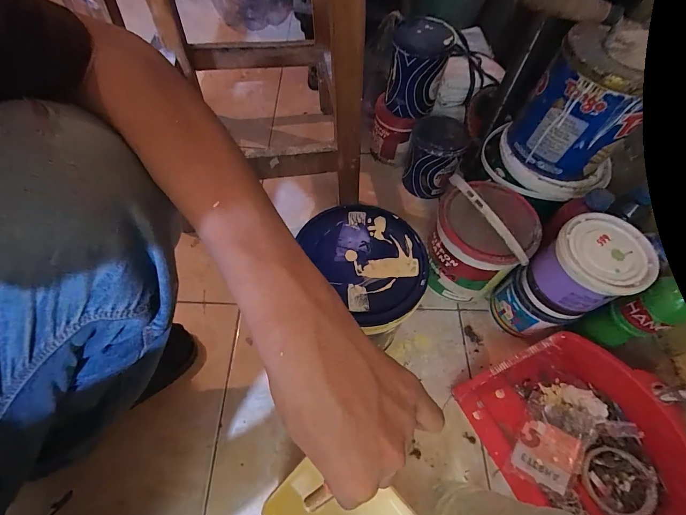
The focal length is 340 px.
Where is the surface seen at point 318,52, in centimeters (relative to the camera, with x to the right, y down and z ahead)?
(-5.2, -43.5, 71.1)

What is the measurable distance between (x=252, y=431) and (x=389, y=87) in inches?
24.99

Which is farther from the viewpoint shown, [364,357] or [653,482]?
[653,482]

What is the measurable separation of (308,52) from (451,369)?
705 mm

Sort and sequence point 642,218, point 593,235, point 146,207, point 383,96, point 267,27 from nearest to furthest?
point 146,207 < point 593,235 < point 642,218 < point 383,96 < point 267,27

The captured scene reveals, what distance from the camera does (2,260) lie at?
186 mm

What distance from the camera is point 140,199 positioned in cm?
21.2

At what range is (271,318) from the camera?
18.6 cm

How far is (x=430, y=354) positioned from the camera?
570mm

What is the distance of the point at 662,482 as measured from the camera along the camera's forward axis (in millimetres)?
452

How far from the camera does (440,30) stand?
572 millimetres

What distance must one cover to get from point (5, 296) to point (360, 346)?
0.208 meters

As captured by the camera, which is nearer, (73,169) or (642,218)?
(73,169)

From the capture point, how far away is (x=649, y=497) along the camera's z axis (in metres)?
0.449

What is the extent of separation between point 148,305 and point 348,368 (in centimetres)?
15.6

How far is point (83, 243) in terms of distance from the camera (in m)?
0.200

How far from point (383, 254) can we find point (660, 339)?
0.441m

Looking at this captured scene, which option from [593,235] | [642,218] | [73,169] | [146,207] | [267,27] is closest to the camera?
[73,169]

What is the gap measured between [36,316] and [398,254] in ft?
1.149

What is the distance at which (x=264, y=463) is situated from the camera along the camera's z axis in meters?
0.481

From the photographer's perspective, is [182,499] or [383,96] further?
[383,96]

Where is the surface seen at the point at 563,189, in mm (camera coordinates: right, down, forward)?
(339, -105, 515)

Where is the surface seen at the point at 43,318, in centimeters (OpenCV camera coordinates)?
(-18.7, 3.8, 20.9)
